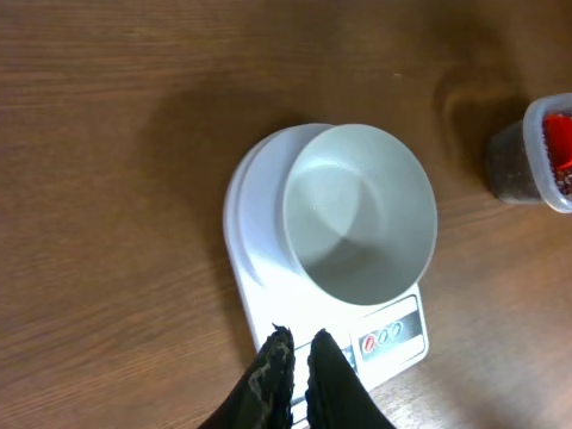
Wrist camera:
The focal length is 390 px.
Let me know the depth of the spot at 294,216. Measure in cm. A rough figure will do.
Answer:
28 centimetres
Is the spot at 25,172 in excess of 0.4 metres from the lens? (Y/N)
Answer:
N
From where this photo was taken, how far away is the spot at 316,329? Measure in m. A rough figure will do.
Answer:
0.29 metres
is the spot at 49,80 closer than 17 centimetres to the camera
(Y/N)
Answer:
N
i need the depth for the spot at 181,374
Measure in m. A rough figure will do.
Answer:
0.28 metres
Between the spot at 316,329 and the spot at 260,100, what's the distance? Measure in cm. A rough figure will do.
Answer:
19 centimetres
